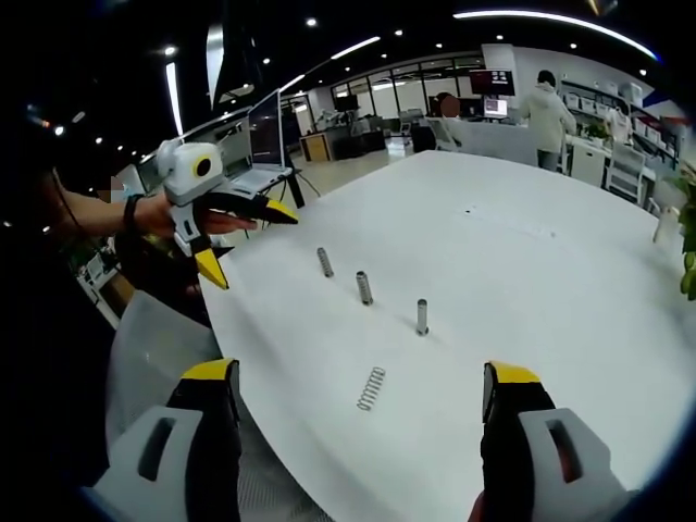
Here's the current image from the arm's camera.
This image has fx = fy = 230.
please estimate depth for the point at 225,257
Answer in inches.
23.5 in
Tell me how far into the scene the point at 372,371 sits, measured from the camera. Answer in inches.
10.2 in
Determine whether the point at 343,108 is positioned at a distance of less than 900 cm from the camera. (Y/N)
Y
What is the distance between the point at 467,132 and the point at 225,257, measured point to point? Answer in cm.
128.3 cm
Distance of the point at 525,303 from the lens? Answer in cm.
27.1 cm
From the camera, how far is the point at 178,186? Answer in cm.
19.3 cm
